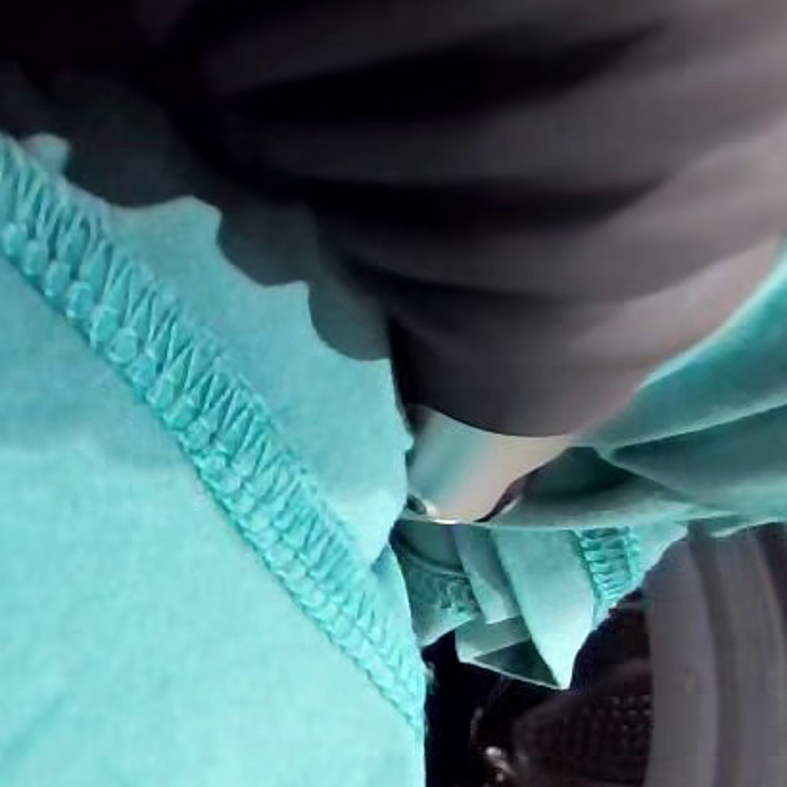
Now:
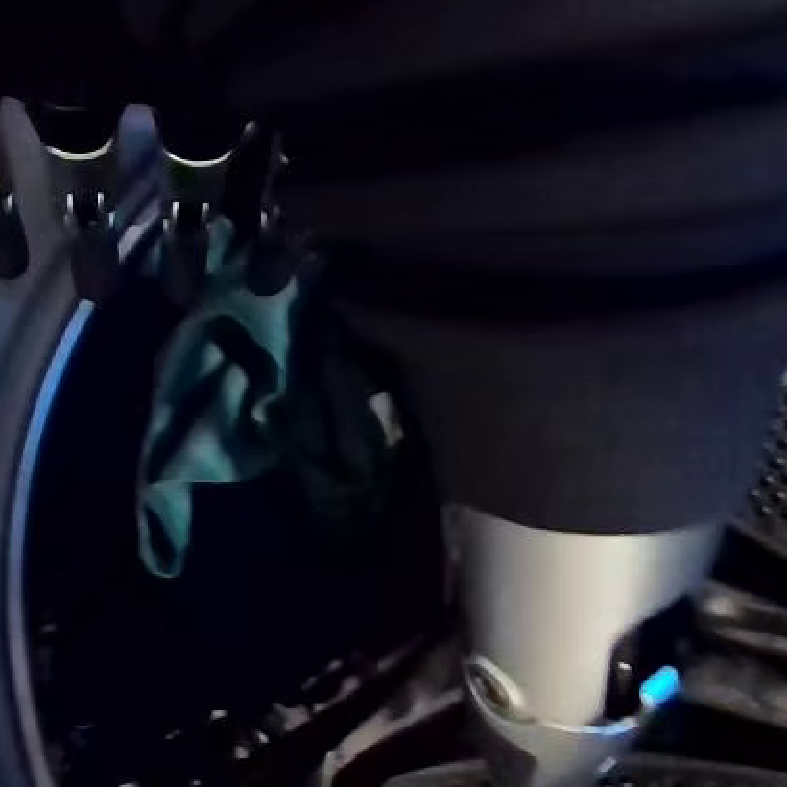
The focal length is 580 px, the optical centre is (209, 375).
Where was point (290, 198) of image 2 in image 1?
on the gripper
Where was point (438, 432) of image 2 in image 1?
on the gripper
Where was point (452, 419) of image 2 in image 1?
on the gripper
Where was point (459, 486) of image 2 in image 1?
on the gripper
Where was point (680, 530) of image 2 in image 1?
on the gripper
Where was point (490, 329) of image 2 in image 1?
on the gripper
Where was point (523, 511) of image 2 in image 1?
on the gripper
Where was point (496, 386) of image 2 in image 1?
on the gripper
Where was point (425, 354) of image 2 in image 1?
on the gripper
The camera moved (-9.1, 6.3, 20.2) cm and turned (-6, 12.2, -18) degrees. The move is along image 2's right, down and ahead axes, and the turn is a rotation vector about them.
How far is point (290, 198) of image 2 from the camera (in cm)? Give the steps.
Match in image 1: it moves with the camera, so can't triangulate
Estimated depth ~ 7.2 cm
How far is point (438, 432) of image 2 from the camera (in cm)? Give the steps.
Match in image 1: it moves with the camera, so can't triangulate
Estimated depth ~ 7.2 cm
